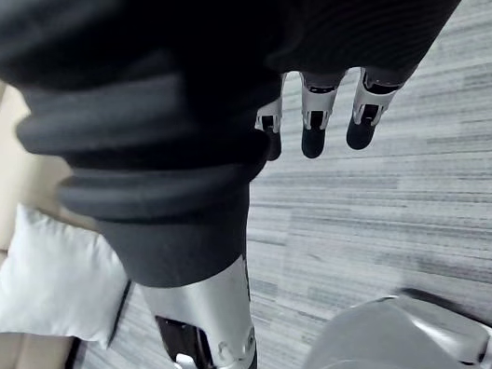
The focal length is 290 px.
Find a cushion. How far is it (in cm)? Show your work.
Position in the image: (59, 285)
Opposite edges: (40, 333), (79, 229)
Span in the image = √((79 − 40)² + (333 − 229)²) = 111 px
Actual span ≈ 36.0 cm
Distance from the camera = focal length × actual span / span in the image = 290 × 36.0 / 111 = 94.1 cm
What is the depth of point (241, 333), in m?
0.07
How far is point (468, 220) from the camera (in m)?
0.52
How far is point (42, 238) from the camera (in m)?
0.94
